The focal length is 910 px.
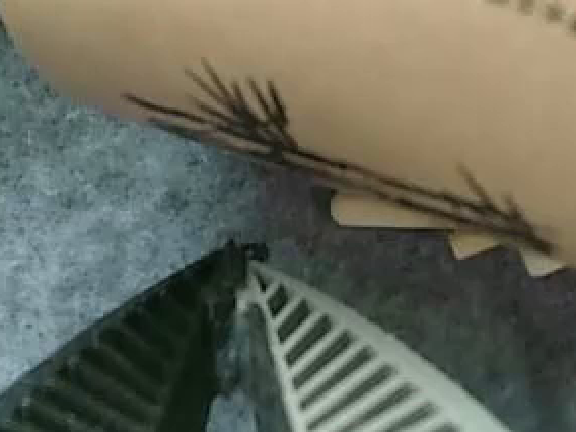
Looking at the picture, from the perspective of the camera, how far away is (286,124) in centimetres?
9.3

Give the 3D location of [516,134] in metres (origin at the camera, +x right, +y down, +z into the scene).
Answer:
(0.020, -0.007, 0.081)

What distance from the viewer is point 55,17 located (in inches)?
3.82

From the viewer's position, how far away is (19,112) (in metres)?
0.149

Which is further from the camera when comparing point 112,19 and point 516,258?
point 516,258

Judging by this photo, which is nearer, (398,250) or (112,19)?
(112,19)

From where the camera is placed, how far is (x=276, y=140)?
0.097 m

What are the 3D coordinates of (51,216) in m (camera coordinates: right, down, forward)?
(-0.038, 0.000, 0.148)

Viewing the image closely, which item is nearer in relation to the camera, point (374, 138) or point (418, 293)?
point (374, 138)

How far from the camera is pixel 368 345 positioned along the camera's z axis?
0.356 ft

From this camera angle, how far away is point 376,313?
0.452 ft

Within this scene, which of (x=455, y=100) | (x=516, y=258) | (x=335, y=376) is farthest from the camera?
(x=516, y=258)

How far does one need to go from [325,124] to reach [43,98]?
7.3 centimetres

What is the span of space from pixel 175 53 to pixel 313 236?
0.053m

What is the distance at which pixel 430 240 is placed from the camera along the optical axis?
13.7 cm

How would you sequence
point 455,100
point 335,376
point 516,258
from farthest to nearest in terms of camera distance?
point 516,258 → point 335,376 → point 455,100

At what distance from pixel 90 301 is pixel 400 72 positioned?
0.081m

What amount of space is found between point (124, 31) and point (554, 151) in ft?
0.146

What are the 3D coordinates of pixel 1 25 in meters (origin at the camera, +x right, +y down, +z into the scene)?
(-0.048, -0.032, 0.150)

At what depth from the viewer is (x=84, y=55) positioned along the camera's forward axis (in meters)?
0.099

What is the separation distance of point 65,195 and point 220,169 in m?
0.026

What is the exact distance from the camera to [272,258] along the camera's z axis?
0.141 meters
